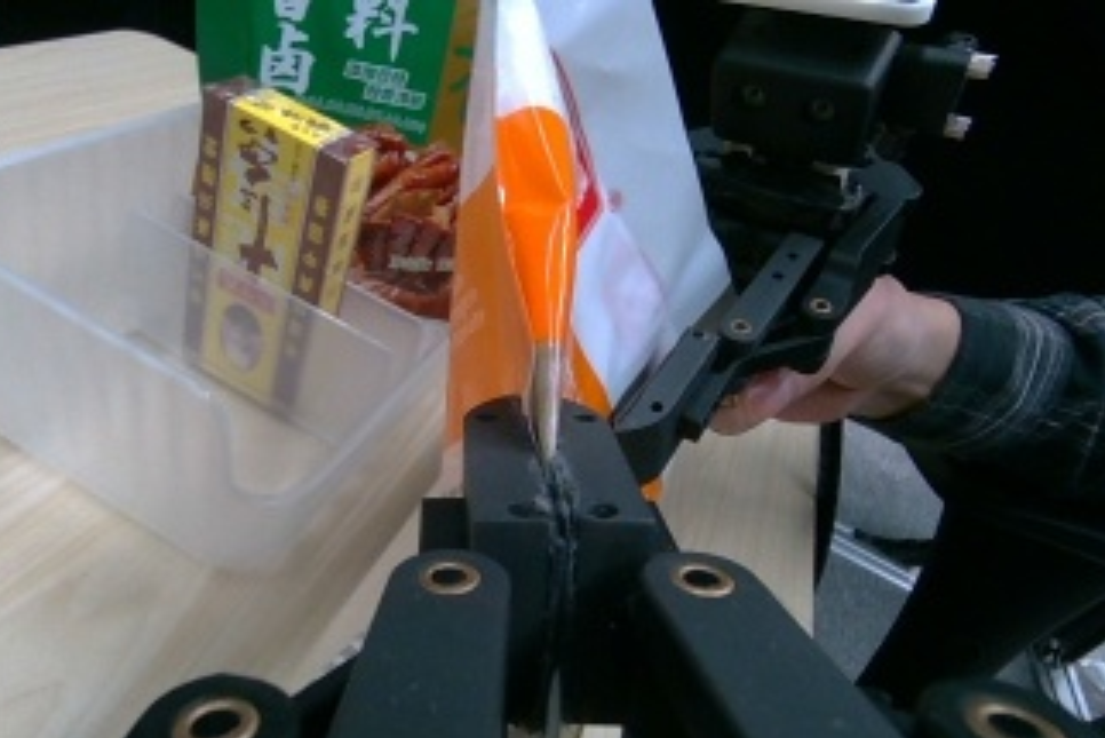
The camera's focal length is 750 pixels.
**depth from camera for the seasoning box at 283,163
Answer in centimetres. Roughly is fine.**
~26 centimetres

